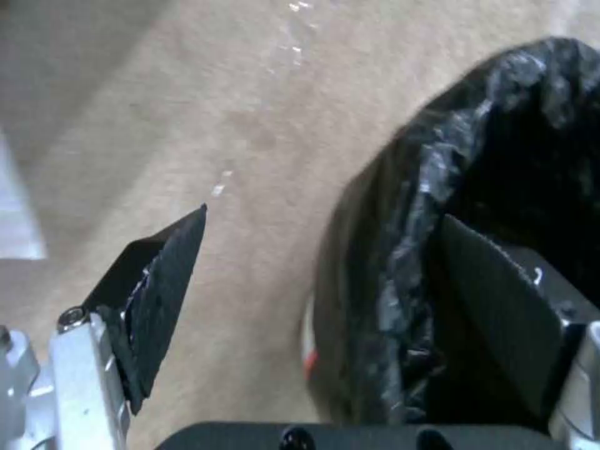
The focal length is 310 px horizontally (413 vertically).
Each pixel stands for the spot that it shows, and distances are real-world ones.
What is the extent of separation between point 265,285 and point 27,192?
0.28 meters

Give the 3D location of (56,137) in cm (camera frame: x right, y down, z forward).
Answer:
(-28.2, -7.6, 35.1)

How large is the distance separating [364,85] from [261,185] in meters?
0.19

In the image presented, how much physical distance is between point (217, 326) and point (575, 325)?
1.107ft

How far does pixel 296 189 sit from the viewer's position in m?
0.40

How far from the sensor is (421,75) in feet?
1.55

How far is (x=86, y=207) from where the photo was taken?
0.35 metres

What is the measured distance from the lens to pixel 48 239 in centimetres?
33.6

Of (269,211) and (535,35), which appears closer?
(269,211)

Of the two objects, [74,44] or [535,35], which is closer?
[74,44]

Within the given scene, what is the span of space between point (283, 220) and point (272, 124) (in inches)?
3.88

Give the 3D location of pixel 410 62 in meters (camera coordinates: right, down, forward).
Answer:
(0.174, -0.188, 0.470)

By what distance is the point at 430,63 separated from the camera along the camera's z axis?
1.573 feet

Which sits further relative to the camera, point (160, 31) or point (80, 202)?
point (160, 31)

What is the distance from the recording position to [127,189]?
14.15 inches

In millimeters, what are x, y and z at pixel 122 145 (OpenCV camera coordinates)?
(-213, -70, 365)

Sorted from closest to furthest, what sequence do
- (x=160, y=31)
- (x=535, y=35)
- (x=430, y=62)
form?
(x=160, y=31), (x=430, y=62), (x=535, y=35)

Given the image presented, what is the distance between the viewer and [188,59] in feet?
1.29

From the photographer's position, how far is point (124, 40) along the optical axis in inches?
14.98

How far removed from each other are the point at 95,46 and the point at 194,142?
5.81 inches

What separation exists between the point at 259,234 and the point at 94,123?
220 millimetres

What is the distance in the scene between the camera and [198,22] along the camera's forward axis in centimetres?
40.4

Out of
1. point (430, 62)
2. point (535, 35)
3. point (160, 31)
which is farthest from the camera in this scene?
point (535, 35)
